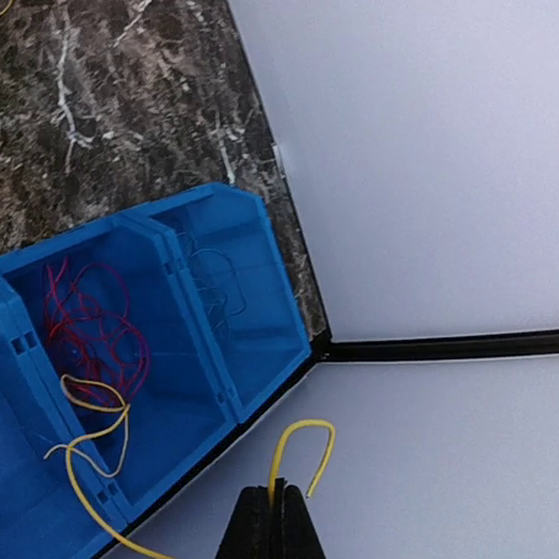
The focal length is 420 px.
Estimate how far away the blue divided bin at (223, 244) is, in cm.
47.7
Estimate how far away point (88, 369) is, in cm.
40.2
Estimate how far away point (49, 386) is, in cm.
26.9
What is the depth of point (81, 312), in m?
0.406
